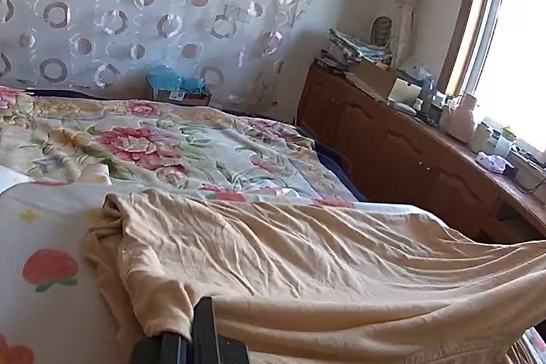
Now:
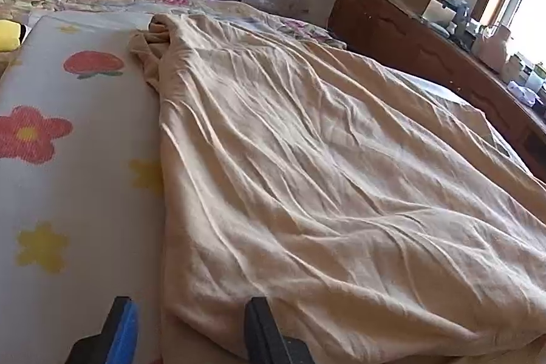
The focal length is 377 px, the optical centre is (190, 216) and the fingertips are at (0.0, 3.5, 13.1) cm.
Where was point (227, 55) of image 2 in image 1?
[176, 248]
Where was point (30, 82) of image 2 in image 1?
out of view
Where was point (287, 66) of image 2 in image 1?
[235, 249]
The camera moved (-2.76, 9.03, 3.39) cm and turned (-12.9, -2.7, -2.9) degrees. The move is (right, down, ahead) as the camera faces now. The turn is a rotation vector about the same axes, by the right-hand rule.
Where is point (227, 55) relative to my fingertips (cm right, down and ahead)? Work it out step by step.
Match in image 1: (176, 248)
Lens distortion: too large to triangulate
Estimated depth ~ 27.9 cm
Right of the camera ~ 2.9 cm
Down from the camera ~ -12.8 cm
From the fingertips = (right, down, depth) - fingertips = (2.9, -12.8, 27.9) - (0.0, 3.5, 13.1) = (2.9, -16.3, 14.8) cm
Between the fingers? no
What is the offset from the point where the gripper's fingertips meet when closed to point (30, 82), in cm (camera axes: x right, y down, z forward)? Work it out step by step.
Match in image 1: out of view, so can't triangulate
Estimated depth ~ 24.0 cm
Right of the camera ~ -11.5 cm
Down from the camera ~ -9.6 cm
From the fingertips = (right, down, depth) - fingertips = (-11.5, -9.6, 24.0) - (0.0, 3.5, 13.1) = (-11.5, -13.1, 10.9) cm
Between the fingers? no
